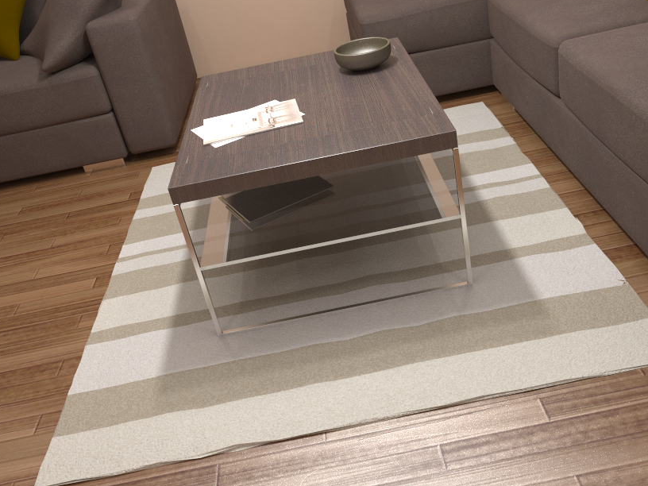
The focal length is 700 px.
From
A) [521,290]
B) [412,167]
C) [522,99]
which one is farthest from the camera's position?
[522,99]

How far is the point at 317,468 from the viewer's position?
179 centimetres

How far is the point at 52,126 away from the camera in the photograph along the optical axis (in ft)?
12.2

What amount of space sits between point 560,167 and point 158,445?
1916 mm

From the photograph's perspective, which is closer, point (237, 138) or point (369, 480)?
point (369, 480)

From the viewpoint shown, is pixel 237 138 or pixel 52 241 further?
pixel 52 241

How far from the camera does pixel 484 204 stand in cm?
274

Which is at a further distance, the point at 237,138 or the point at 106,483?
the point at 237,138

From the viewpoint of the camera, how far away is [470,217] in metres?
2.68

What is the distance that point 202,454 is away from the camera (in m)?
1.91

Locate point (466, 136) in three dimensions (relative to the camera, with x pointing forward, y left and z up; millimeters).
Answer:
(3320, -679, 505)

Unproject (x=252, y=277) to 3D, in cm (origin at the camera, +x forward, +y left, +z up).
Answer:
(262, 26, -13)

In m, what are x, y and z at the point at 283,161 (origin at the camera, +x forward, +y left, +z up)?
(2.07, 0.12, 0.24)

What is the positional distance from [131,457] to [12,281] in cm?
134

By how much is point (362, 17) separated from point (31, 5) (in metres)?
1.95

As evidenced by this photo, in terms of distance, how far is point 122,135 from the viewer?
381cm

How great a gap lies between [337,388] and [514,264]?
2.57ft

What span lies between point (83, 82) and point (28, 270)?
1.09 metres

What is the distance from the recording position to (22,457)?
205 cm

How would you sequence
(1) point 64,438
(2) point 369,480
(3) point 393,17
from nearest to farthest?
1. (2) point 369,480
2. (1) point 64,438
3. (3) point 393,17

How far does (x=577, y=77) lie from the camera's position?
2.42 meters

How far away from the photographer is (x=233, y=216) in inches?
97.6

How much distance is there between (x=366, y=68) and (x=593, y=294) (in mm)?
1166
